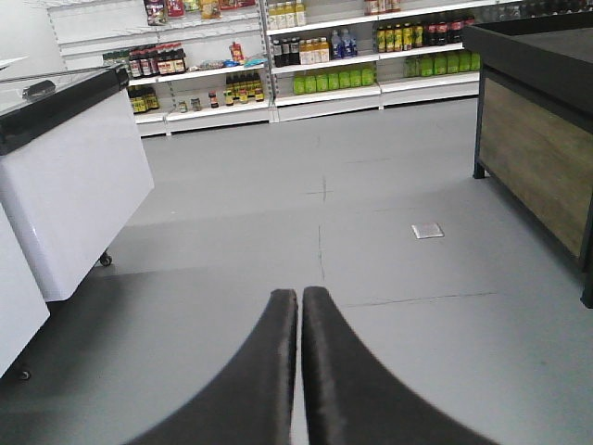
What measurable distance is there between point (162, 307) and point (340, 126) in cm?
226.1

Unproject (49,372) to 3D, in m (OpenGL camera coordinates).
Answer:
(-0.788, -0.532, -1.486)

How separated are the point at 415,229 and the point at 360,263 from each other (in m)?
0.348

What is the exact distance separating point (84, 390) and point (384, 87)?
3200mm

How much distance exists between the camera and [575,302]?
1.463 m

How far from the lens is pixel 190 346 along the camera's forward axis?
1.511 metres

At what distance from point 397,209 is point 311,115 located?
188.8 centimetres

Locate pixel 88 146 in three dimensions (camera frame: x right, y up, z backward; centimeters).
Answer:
(-65.3, 19.1, -146.2)

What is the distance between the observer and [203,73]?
380.9 cm

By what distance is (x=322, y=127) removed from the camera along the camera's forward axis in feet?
11.808

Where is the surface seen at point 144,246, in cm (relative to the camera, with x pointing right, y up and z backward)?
(-71.6, -18.6, -218.6)

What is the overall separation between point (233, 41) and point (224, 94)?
1.555 feet

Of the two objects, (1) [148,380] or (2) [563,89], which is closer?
(2) [563,89]

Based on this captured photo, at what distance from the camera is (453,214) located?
2.076m

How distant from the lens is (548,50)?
1.333 metres

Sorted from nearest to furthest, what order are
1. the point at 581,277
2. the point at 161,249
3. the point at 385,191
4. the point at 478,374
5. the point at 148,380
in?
the point at 478,374 → the point at 148,380 → the point at 581,277 → the point at 161,249 → the point at 385,191

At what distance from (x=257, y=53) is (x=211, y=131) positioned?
0.812m

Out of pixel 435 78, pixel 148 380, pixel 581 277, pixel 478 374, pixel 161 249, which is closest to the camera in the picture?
pixel 478 374

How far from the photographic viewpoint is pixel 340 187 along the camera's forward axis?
8.241 ft

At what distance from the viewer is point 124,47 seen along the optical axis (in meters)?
4.038

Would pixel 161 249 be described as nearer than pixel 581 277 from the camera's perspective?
No

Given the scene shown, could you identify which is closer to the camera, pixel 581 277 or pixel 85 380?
pixel 85 380

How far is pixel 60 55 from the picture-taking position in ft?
13.389
